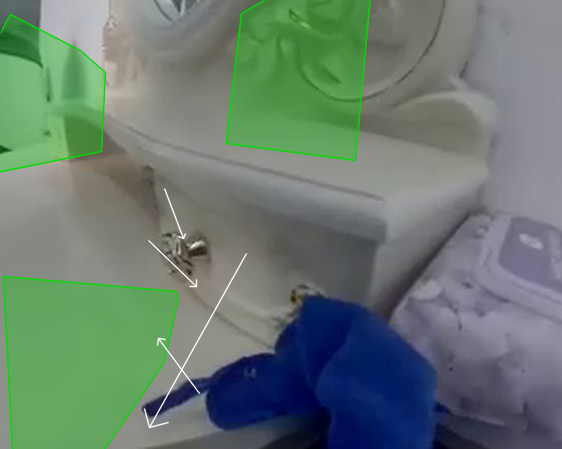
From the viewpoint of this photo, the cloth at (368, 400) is 7.3cm away.
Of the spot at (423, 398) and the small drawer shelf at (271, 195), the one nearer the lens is the spot at (423, 398).
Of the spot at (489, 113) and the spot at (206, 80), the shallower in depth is the spot at (489, 113).
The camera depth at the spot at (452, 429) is 6.8cm.
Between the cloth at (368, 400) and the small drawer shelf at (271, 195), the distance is 7.0cm.
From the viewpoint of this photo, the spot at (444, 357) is 7.8cm away.
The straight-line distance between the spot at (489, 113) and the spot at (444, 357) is 15.0cm.
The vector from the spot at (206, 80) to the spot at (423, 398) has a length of 35.6cm.
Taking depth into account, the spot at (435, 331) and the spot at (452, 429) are 3.1cm apart.
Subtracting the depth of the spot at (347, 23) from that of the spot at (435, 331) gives -11.1cm.
